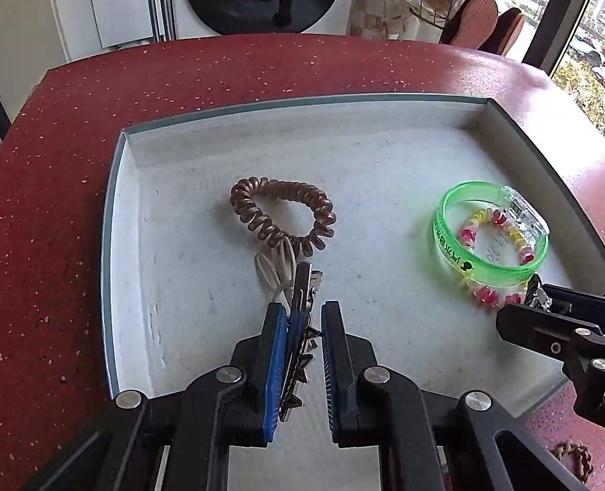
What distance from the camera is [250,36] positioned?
1.037 ft

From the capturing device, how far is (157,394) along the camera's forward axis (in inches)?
5.07

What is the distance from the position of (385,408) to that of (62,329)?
0.546 feet

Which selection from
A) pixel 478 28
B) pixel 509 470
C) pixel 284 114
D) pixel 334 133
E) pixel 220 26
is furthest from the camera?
pixel 220 26

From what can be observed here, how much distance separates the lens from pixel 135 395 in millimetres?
70

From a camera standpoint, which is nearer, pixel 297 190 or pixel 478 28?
pixel 297 190

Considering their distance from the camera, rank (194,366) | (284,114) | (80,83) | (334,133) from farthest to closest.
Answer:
(80,83) → (334,133) → (284,114) → (194,366)

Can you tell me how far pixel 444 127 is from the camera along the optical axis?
9.56 inches

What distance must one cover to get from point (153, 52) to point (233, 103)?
0.503 feet

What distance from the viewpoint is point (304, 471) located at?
11.8 cm

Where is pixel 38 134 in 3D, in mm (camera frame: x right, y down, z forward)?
(-244, -98, 215)

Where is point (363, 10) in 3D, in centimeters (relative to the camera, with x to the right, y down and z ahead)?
(22.7, -86.6, 96.4)

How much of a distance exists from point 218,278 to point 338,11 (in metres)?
1.15

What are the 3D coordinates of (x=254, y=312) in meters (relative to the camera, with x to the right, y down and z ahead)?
(-0.023, 0.033, 0.154)

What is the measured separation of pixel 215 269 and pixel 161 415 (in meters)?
0.10

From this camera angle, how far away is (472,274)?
16.2cm

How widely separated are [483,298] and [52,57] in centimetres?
95.2

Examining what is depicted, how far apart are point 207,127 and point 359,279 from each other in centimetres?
12.8

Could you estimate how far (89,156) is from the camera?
20.4 cm

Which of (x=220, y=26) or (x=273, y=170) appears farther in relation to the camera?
(x=220, y=26)

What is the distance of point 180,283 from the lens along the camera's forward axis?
0.518 ft

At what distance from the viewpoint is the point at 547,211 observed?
20.1 cm
